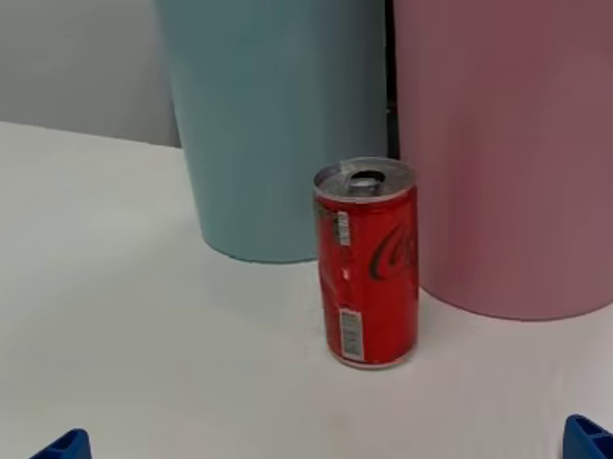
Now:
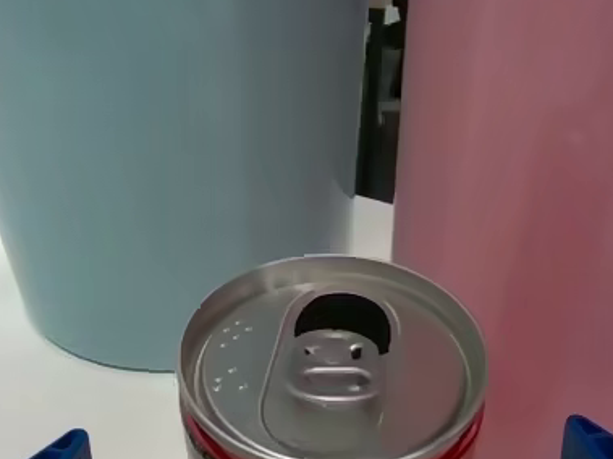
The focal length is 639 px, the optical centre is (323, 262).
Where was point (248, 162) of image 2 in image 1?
[328, 141]
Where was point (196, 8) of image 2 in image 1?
[303, 71]
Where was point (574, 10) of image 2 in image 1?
[444, 61]
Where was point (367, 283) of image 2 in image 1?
[378, 166]
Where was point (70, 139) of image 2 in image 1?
[246, 134]
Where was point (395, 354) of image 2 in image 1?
[385, 180]
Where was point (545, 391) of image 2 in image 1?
[464, 222]
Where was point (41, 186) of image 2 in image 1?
[229, 160]
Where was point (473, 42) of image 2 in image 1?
[415, 75]
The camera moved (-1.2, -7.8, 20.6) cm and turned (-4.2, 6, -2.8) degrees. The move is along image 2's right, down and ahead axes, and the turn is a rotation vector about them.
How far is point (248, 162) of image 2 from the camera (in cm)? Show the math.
Match in image 1: (328, 141)
Lens distortion: small
Without the rotation = (328, 141) rotated by (4.2, -6, 2.8) degrees = (268, 90)
Parallax in y = 90 - 162 = -72 px
Pixels from centre = 90 - 262 = -172 px
Depth = (focal length × move down - pixels from centre × move ahead) / parallax = (639 × (-7.8) - (-172) × 20.6) / (-72) = (-4984.2 - (-3543.2)) / (-72) = -1441 / (-72) = 20.0 cm
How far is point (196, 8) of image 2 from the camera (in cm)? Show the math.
Match in image 1: (303, 71)
Lens distortion: small
Without the rotation = (303, 71) rotated by (4.2, -6, 2.8) degrees = (245, 14)
Parallax in x = 245 - 196 = 49 px
Pixels from centre = 245 - 323 = -78 px
Depth = (focal length × move right - pixels from centre × move ahead) / parallax = (639 × (-1.2) - (-78) × 20.6) / 49 = (-766.8 - (-1606.8)) / 49 = 840 / 49 = 17.1 cm
